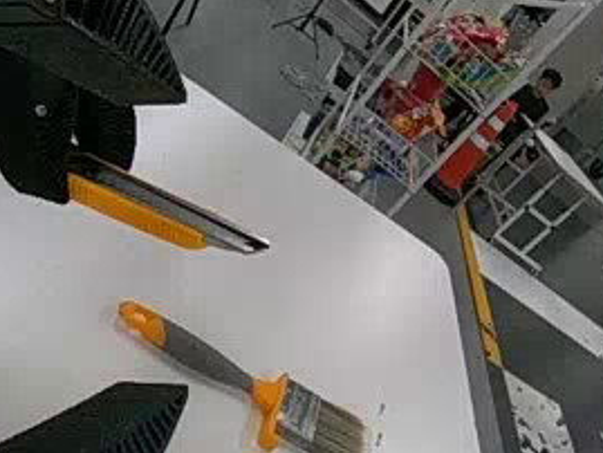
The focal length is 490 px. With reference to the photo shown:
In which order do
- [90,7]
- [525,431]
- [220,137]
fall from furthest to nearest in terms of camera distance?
1. [525,431]
2. [220,137]
3. [90,7]

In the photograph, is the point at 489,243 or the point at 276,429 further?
the point at 489,243

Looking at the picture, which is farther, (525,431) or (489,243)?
(489,243)

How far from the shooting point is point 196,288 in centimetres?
45.4

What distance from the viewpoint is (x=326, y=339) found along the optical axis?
50.1 centimetres

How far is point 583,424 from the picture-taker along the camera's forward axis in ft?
7.47

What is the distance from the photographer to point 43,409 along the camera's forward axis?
31.2 centimetres

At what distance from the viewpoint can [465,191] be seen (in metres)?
3.51

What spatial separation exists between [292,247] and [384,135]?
89.1cm

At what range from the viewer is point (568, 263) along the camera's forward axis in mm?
4381

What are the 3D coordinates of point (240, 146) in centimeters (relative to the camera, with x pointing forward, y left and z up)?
(68.8, 8.1, 10.9)

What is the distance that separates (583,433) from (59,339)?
2603mm

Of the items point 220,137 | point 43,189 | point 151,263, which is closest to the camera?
point 43,189

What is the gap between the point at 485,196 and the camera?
13.272 ft

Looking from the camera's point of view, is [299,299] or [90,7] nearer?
[90,7]

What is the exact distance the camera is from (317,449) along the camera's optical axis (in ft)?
1.26

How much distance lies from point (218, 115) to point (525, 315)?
2.72m

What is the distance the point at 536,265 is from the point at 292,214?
3.56m

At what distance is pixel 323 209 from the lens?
70.0 cm

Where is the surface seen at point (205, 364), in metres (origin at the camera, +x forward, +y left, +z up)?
(0.383, 0.073, -0.106)

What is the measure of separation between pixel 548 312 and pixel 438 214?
1.01 m

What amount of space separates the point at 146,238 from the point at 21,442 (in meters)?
0.34

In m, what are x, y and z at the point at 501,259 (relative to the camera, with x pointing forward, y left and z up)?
(3.333, -1.427, -0.232)
